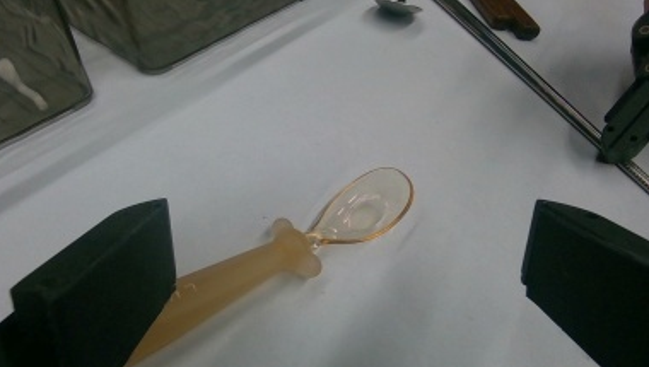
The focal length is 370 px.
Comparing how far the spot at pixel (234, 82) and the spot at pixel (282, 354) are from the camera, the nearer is the spot at pixel (282, 354).
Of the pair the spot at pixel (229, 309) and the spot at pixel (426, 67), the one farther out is the spot at pixel (426, 67).
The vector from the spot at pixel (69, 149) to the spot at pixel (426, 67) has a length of 21.2 cm.
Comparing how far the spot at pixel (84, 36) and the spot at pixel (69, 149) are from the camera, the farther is the spot at pixel (84, 36).
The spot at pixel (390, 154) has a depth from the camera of 19.3 cm.
